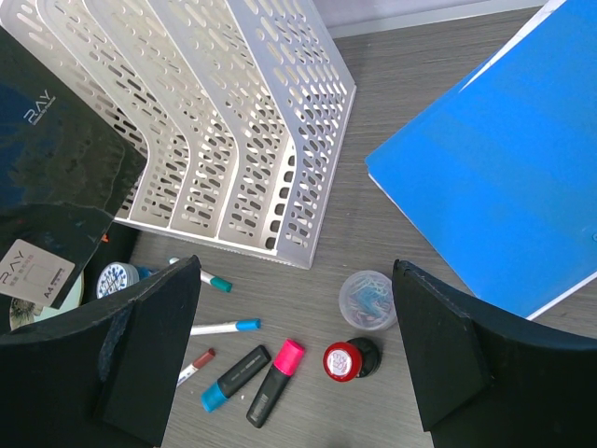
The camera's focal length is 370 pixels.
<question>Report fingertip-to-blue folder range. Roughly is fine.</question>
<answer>Roughly 32cm.</answer>
